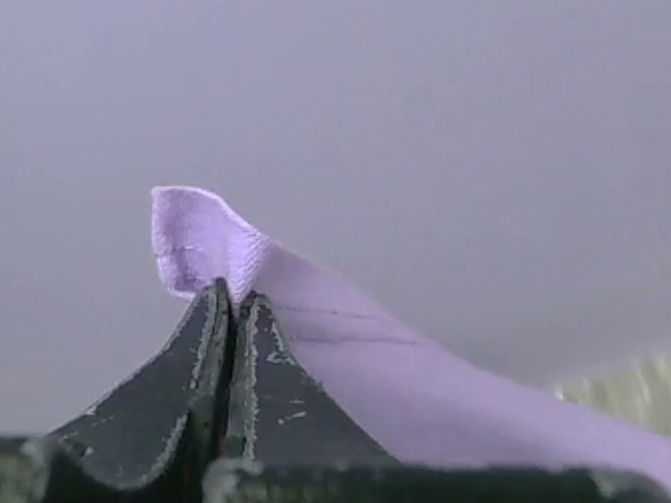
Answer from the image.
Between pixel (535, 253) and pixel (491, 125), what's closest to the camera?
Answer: Pixel (491, 125)
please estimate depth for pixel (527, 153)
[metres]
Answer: 0.484 metres
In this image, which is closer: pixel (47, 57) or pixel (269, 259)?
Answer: Pixel (269, 259)
